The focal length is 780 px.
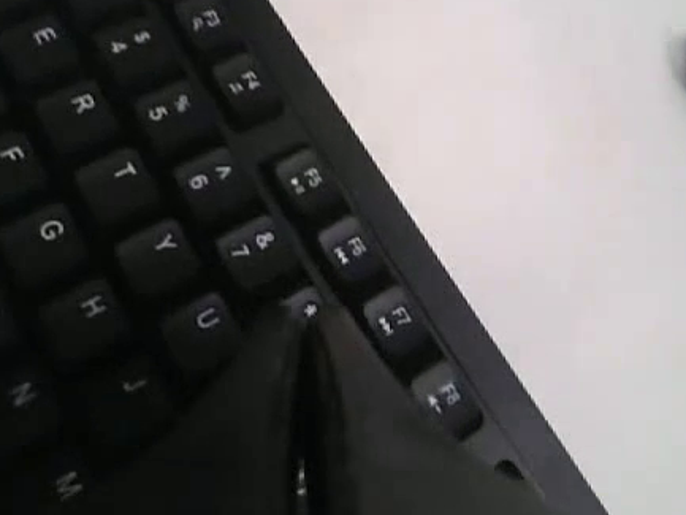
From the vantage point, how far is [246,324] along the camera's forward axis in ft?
0.542

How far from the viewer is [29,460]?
14.7 cm

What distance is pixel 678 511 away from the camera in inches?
8.22

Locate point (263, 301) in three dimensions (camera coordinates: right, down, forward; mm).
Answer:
(-17, 9, 167)

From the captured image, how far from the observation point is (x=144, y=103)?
0.562ft

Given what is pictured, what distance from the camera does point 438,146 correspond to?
219mm

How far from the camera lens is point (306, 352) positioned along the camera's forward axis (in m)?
0.101

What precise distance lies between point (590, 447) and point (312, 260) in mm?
89

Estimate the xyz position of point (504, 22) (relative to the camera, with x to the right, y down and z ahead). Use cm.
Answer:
(5.0, -7.2, 23.9)

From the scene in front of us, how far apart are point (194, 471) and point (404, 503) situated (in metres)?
0.019

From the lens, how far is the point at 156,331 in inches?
6.29

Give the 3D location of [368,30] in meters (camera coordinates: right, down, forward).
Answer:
(0.008, -0.066, 0.224)

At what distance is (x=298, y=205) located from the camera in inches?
6.89

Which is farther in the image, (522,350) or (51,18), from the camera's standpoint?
(522,350)

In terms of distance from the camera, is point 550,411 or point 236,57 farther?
point 550,411

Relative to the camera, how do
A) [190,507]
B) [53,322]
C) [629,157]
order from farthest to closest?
[629,157] → [53,322] → [190,507]

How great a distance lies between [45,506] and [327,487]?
9.6cm

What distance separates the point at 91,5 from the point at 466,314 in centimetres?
11.2

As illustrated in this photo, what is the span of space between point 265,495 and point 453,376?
11.1 cm

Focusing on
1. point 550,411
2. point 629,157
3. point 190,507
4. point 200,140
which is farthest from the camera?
point 629,157

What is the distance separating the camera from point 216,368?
0.160 m

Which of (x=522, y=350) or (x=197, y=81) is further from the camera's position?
(x=522, y=350)

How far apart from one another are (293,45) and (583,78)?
0.330 ft
